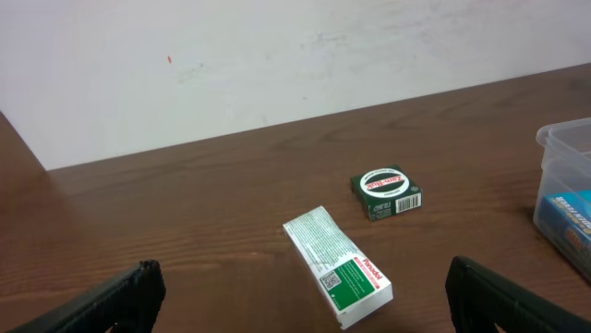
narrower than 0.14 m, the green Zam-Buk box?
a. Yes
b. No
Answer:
a.
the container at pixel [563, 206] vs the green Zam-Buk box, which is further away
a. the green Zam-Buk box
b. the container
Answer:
a.
